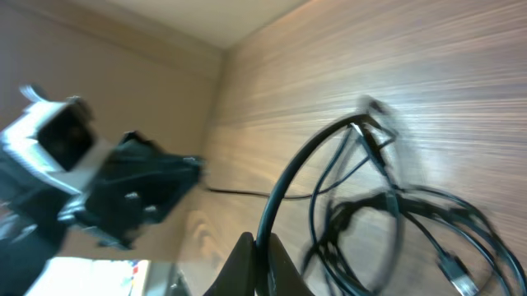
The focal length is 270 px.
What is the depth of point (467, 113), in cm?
26.1
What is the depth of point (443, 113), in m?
0.280
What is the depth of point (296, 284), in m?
0.059
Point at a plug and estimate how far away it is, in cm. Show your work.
Location: (453, 267)
Edges: (449, 280), (466, 268)
Size in pixels = √((466 − 449)² + (280 − 268)²) = 21 px
Real size ≈ 1.8 cm
Distance = focal length × real size ÷ size in pixels = 270 × 1.8 ÷ 21 = 23.1 cm
